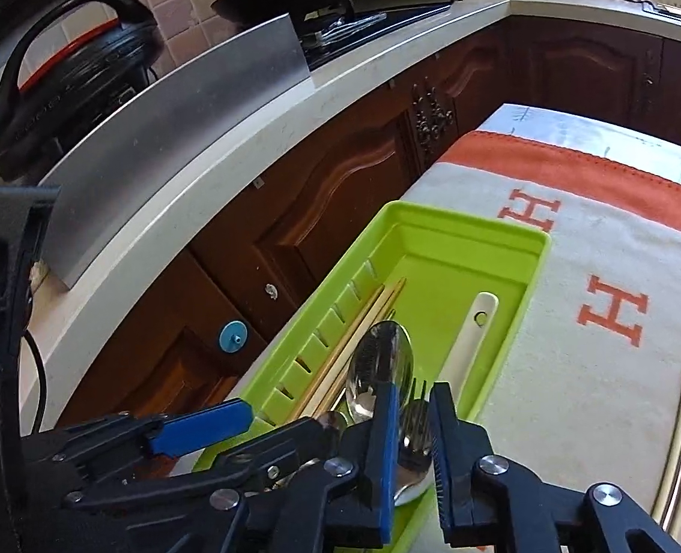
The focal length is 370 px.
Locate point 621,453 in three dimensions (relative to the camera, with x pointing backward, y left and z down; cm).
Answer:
(-13.5, -14.5, 9.4)

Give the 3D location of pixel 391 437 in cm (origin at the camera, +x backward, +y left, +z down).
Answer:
(-9.0, -1.3, 4.3)

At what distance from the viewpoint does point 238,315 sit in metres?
0.388

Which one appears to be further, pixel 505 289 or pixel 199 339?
pixel 199 339

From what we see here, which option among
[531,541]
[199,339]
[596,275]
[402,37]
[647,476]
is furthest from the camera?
[402,37]

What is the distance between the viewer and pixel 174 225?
0.285 meters

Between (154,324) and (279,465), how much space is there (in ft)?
0.813

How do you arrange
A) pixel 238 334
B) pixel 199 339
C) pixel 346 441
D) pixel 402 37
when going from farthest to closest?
pixel 402 37 > pixel 238 334 > pixel 199 339 > pixel 346 441

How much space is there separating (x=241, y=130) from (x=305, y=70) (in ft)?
0.421

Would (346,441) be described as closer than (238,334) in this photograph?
Yes

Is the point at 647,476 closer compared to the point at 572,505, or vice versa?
the point at 572,505

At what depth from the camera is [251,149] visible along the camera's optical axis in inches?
12.55

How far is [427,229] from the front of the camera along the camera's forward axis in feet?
0.831

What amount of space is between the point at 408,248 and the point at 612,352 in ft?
0.541

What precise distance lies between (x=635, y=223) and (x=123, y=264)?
412 millimetres

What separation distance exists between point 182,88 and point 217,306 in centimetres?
22.1

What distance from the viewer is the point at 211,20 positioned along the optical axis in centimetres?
69.8

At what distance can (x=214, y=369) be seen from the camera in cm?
39.0

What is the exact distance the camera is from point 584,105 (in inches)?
25.78

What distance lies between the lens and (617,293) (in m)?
0.197

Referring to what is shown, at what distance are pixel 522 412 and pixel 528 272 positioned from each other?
0.093 metres

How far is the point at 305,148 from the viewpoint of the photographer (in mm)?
386

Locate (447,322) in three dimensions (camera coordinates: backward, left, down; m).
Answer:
(-0.230, -0.069, 0.030)
